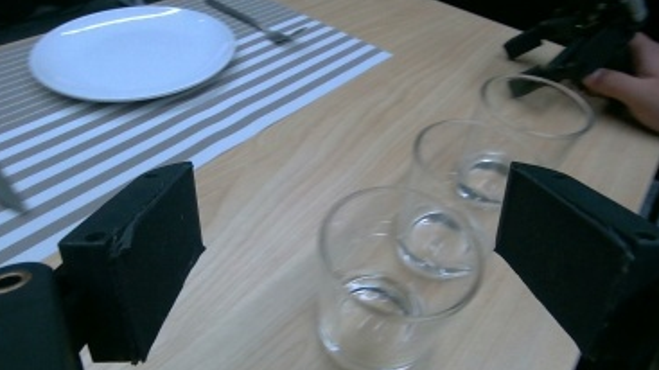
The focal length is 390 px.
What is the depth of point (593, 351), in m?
0.07
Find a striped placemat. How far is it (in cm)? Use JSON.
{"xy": [70, 148], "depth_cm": 32.4}
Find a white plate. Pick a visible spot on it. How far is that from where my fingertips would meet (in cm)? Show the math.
Where the fingertips would meet: at (344, 180), depth ≈ 10.8 cm
White plate: at (135, 52), depth ≈ 42.5 cm
Ahead = object depth - fingertip depth = 42.5 - 10.8 = 31.7 cm
Right of the fingertips ≈ -21.5 cm
Down from the fingertips ≈ -15.4 cm
Straight-line distance = √(ahead² + right² + down²) = √(31.7² + (-21.5)² + (-15.4)²) = 41.3 cm
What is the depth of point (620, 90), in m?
0.38
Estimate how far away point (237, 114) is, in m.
0.37
